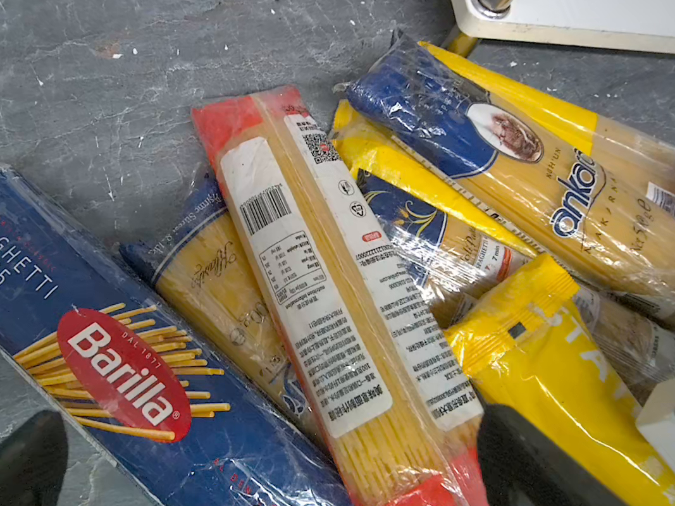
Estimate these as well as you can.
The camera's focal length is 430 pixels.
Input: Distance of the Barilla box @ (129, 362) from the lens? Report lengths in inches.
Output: 8.2in
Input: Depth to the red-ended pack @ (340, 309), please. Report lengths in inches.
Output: 8.9in
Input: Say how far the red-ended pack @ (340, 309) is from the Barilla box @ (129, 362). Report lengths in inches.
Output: 4.3in
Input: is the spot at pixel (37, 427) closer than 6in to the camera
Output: yes
